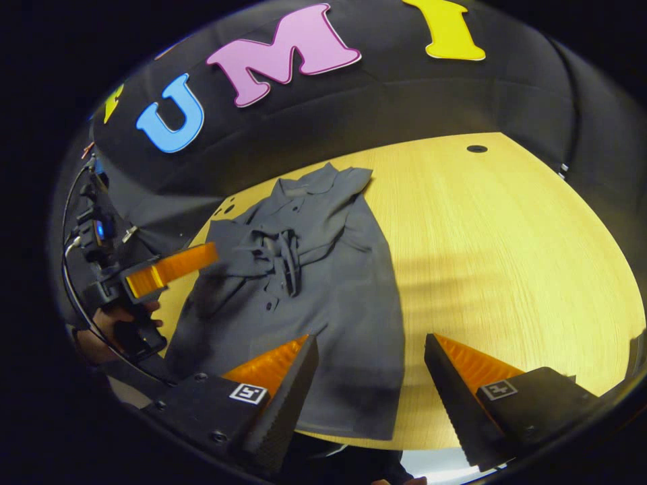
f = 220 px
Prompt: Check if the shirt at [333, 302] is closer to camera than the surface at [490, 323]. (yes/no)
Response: No

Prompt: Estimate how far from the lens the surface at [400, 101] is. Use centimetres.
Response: 43.8cm

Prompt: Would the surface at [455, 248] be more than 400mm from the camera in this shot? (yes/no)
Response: No

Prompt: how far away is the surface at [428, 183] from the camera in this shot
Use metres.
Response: 0.386m

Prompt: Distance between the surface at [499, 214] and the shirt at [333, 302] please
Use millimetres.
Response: 294mm

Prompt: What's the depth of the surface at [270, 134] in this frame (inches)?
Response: 23.1in

